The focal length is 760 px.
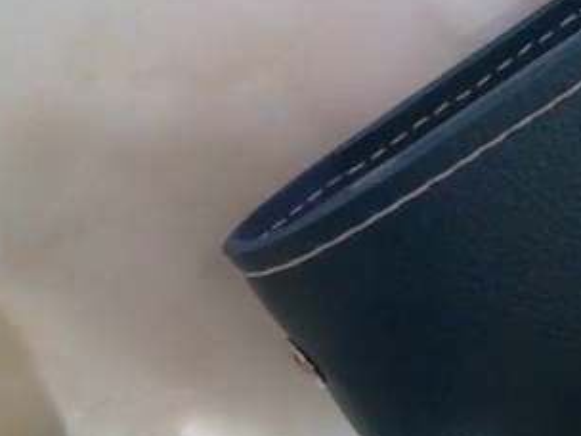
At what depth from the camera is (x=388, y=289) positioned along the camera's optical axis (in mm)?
71

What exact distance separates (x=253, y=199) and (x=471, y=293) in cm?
3.0

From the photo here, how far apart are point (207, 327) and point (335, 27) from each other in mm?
39

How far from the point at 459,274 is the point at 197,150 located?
0.035m

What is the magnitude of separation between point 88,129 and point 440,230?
0.137ft

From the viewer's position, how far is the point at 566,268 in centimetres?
7.2

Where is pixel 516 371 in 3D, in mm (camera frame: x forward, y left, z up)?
(74, -23, -16)

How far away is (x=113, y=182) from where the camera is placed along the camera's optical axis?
8.8 centimetres

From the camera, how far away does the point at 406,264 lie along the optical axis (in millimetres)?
70

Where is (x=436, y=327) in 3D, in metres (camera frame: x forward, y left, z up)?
(0.072, -0.014, -0.011)

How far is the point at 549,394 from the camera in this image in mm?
75

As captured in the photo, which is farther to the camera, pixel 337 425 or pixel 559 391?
pixel 337 425

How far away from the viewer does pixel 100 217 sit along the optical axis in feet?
0.293

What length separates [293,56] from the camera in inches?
3.41

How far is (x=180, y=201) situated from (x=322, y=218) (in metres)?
0.026

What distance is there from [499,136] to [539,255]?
0.013 m

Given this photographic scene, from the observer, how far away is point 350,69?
0.286ft

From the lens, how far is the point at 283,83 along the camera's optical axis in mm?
87

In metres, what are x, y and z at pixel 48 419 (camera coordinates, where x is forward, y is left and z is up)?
(0.094, 0.029, -0.024)
